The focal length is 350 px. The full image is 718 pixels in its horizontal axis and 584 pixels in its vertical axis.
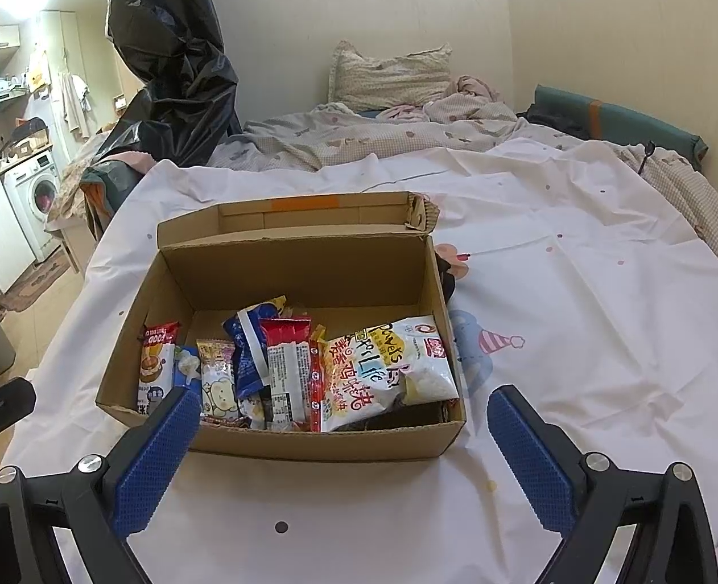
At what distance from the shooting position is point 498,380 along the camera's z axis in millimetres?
316

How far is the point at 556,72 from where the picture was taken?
116.3 cm

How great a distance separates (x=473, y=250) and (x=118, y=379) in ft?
1.564

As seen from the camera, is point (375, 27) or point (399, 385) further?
point (375, 27)

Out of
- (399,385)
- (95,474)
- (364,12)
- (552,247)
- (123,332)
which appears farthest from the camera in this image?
(364,12)

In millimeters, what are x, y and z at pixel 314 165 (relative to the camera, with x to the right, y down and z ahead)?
(-124, -357, 940)

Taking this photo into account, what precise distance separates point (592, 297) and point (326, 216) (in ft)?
1.223

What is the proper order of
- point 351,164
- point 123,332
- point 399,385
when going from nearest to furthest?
point 399,385, point 123,332, point 351,164

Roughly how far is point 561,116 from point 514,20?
69.9cm

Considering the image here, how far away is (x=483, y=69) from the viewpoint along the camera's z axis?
1456 mm

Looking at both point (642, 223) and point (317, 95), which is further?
point (317, 95)

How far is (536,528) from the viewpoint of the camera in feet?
0.637

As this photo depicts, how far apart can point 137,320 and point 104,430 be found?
0.458 feet

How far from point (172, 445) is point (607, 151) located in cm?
89.6

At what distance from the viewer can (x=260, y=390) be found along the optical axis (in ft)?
0.957

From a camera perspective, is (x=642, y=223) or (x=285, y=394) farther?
(x=642, y=223)

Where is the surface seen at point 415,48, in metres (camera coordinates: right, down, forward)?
(0.285, -1.173, 1.389)

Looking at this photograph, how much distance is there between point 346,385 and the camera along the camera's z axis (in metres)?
0.245

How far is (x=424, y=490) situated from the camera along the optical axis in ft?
0.802

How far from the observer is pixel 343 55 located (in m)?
1.318

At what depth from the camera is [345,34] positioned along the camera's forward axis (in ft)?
4.352

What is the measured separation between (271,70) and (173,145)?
3.136 feet

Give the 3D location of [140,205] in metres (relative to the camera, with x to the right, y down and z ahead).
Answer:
(-0.412, -0.164, 0.559)
